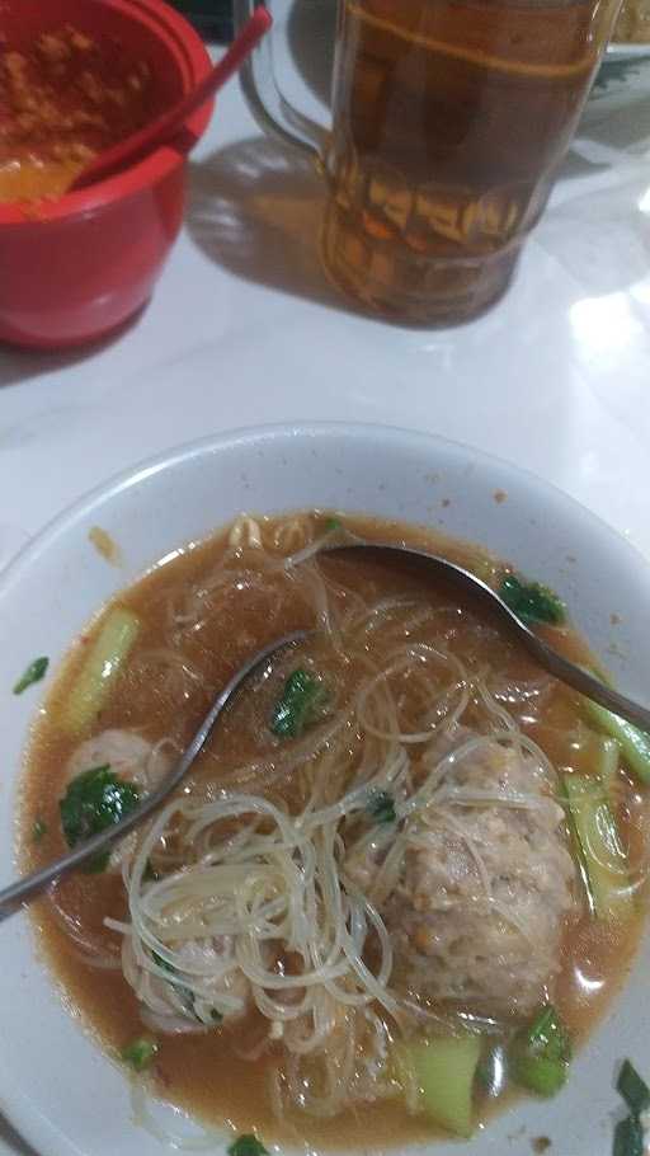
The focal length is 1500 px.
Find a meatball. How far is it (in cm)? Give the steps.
Location: (484, 887)
Opposite edges: (469, 1006), (502, 745)
Size in the image = √((502 - 469)² + (1006 - 745)²) = 263 px
Real size ≈ 6.6 cm
Distance = focal length × real size / size in the image = 1500 × 6.6 / 263 = 37.6 cm
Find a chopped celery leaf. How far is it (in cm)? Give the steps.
Location: (95, 808)
Opposite edges: (86, 869), (109, 767)
Size in the image = √((109 - 86)² + (869 - 767)²) = 105 px
Real size ≈ 2.7 cm
Distance = focal length × real size / size in the image = 1500 × 2.7 / 105 = 38.6 cm
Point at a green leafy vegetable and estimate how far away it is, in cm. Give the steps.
Location: (598, 847)
Opposite edges: (579, 775), (618, 919)
Size in the image = √((618 - 579)² + (919 - 775)²) = 149 px
Real size ≈ 4.0 cm
Distance = focal length × real size / size in the image = 1500 × 4.0 / 149 = 40.3 cm
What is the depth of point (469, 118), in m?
0.426
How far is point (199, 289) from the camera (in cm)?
49.3
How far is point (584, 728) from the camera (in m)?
0.422
